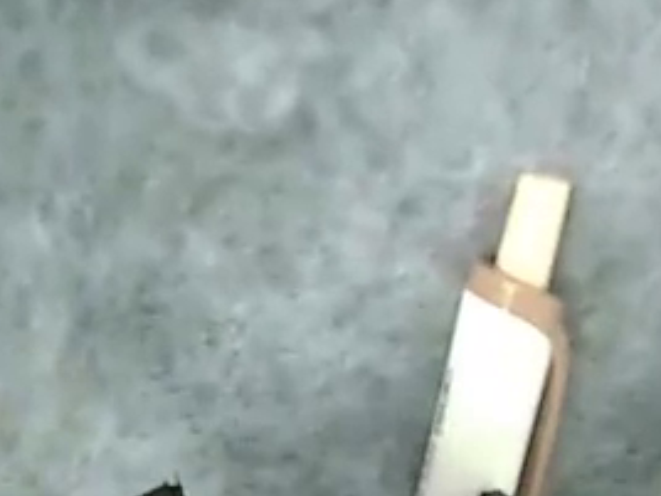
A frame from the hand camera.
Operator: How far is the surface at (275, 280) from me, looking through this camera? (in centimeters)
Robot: 12.0 centimeters
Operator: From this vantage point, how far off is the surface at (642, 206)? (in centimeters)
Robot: 11.9 centimeters
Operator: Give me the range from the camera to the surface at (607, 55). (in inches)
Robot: 4.5 inches
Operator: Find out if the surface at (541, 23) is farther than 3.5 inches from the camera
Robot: yes
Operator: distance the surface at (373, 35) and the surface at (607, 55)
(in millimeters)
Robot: 23 millimeters
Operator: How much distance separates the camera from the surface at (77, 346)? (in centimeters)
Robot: 12.1 centimeters
